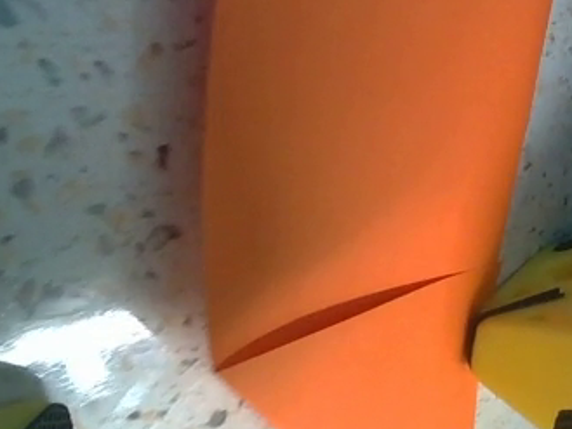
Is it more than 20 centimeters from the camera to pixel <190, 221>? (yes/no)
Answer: no
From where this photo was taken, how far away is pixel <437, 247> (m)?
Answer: 0.142 meters
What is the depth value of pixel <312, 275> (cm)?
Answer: 12.0 centimeters
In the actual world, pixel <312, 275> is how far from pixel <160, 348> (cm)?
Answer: 3.0 centimeters
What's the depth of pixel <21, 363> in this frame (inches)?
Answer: 3.6 inches
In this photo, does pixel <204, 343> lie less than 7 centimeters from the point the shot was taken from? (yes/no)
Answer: no
